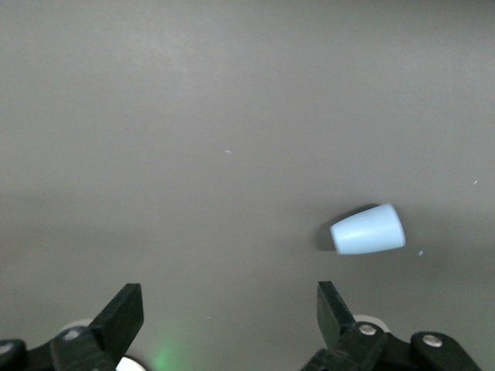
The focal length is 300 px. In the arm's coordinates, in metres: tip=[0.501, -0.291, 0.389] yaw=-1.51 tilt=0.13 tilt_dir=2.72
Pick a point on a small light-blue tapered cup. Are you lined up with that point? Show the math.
Small light-blue tapered cup: at (372, 231)
Going straight down, the gripper lands at: (257, 178)
Offset right in the picture ≈ 0.192 m
Offset up in the picture ≈ -0.079 m
Picture right, in the arm's axes = (cos(yaw), sin(yaw)) = (cos(-1.51), sin(-1.51)) = (0.061, -0.998)
Picture up, in the arm's axes = (-sin(yaw), cos(yaw)) = (0.998, 0.061)
Move = offset right × picture right + offset up × picture up = 0.192 × (0.061, -0.998) + (-0.079) × (0.998, 0.061) = (-0.067, -0.196) m
Goal = tip + move = (0.501, -0.291) + (-0.067, -0.196) = (0.434, -0.487) m
Length of the move = √((-0.067)² + (-0.196)²) = 0.207 m
Lined up (within 0.02 m)? 0.207 ≥ 0.02, so no
